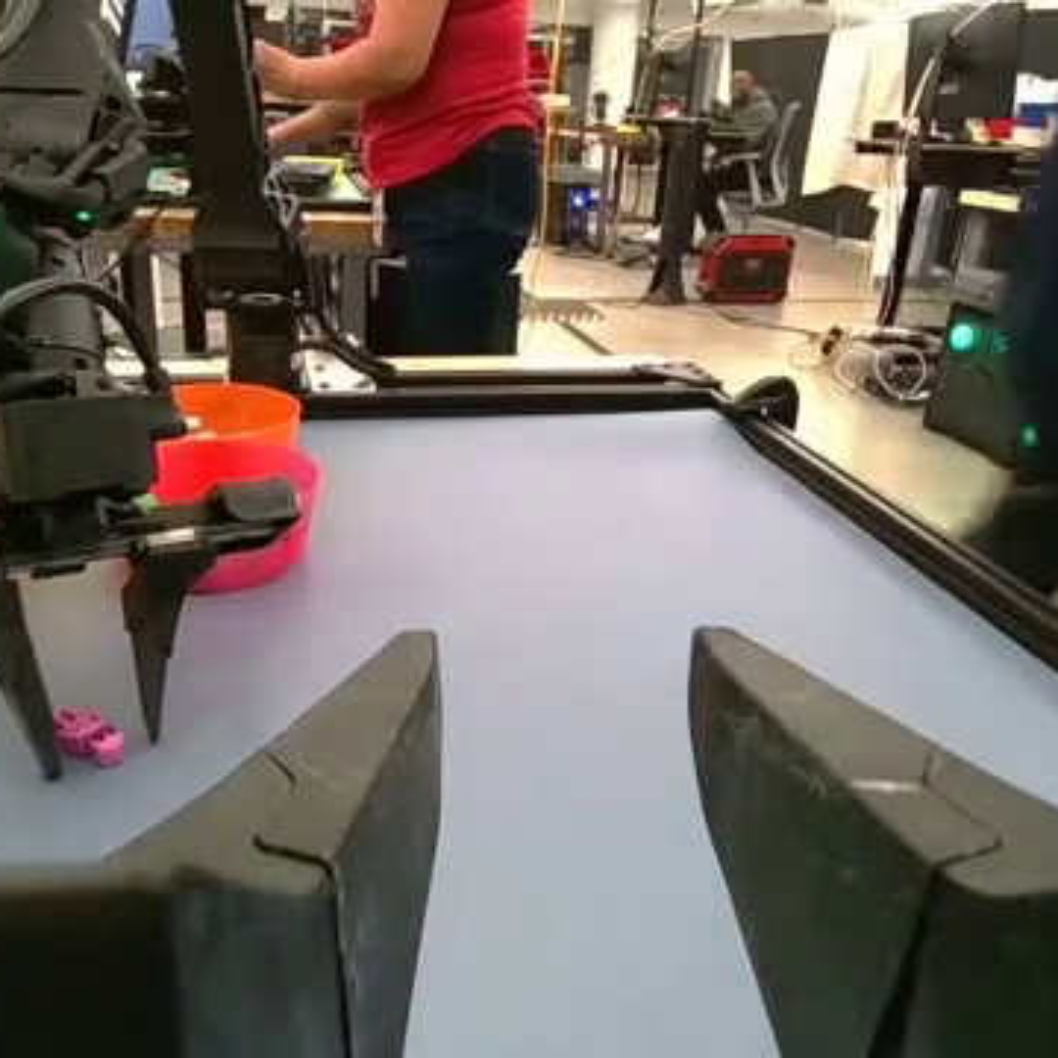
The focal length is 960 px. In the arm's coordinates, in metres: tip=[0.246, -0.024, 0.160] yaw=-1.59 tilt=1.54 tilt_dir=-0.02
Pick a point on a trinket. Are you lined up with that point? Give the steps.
Trinket: pixel (80, 733)
Spot straight below the gripper: below the picture
Gap right in the picture ≈ -0.148 m
Gap up in the picture ≈ 0.205 m
Picture right, in the arm's axes = (cos(yaw), sin(yaw)) = (cos(-1.59), sin(-1.59)) = (-0.019, -1.000)
Picture up, in the arm's axes = (-sin(yaw), cos(yaw)) = (1.000, -0.019)
Move = gap right · picture right + gap up · picture up = -0.148 · (-0.019, -1.000) + 0.205 · (1.000, -0.019) = (0.208, 0.144) m
Target = tip + move = (0.246, -0.024) + (0.208, 0.144) = (0.454, 0.120) m
Distance to move = √(0.208² + 0.144²) = 0.253 m
Lined up (within 0.02 m)? 0.253 ≥ 0.02, so no
